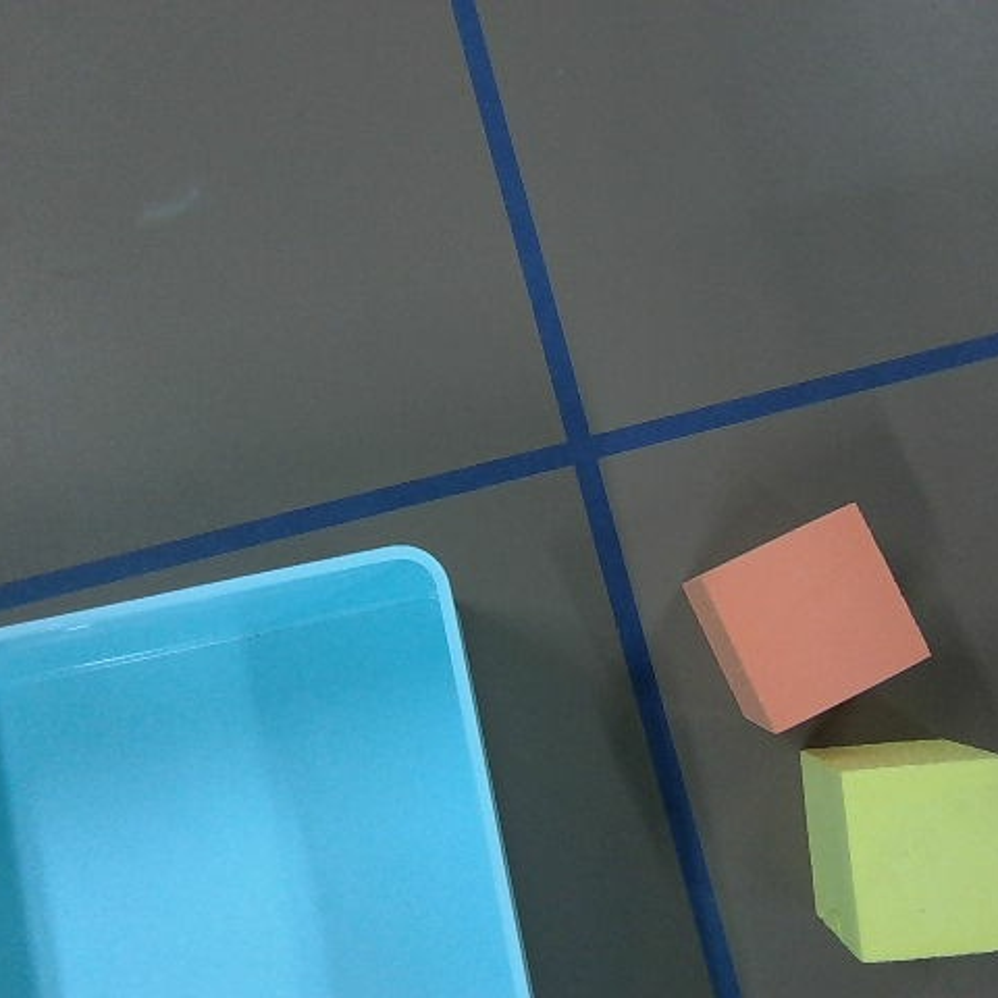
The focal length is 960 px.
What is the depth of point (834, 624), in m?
0.34
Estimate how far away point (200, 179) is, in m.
0.41
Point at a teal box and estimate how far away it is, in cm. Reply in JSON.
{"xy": [425, 624], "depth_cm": 38.8}
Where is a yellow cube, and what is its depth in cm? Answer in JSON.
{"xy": [917, 849], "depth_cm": 33.1}
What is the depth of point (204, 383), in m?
0.40
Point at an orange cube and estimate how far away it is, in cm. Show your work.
Pixel: (805, 616)
Endpoints: (767, 543), (846, 699)
Span in the image = sqrt((846 - 767)^2 + (699 - 543)^2) = 175 px
Real span: about 6.1 cm
Depth = focal length * real span / span in the image = 960 * 6.1 / 175 = 33.5 cm
